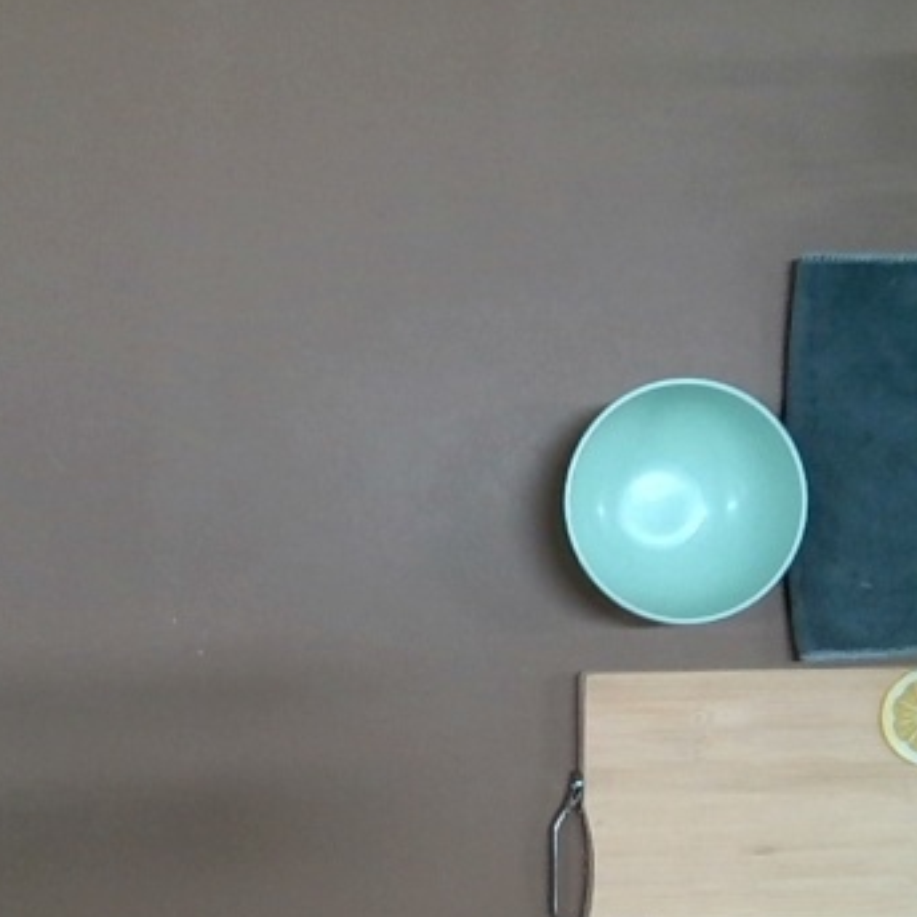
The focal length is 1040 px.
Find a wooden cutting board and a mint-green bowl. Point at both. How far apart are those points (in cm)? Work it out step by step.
Wooden cutting board: pixel (806, 870), depth ≈ 60.7 cm
Mint-green bowl: pixel (689, 491), depth ≈ 60.0 cm
Gap in the image plane ≈ 23.5 cm
Depth gap = 60.7 - 60.0 = 0.7 cm
Distance = sqrt(gap in the image plane^2 + depth gap^2) = sqrt(23.5^2 + 0.7^2) = 23.5 cm
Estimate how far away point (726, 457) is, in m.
0.590
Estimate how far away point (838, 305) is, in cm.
60.6
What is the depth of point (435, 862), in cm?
61.5
